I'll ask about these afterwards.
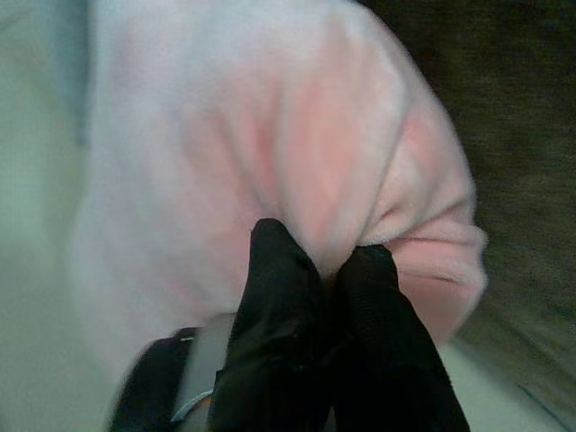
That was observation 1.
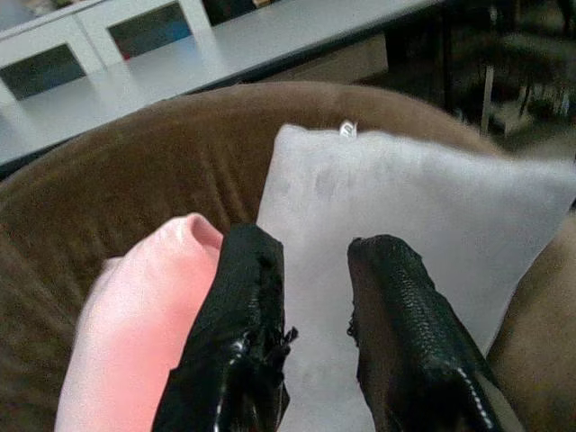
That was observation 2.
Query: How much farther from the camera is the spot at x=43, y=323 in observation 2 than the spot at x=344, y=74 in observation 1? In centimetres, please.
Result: 41.7
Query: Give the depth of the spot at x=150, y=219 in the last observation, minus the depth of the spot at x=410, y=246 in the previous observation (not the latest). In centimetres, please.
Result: 41.0
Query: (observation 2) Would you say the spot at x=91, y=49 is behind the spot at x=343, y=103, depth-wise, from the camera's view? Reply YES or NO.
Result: YES.
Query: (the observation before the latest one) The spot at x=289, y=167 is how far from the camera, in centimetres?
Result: 7.9
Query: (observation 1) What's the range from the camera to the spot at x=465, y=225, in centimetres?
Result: 9.7
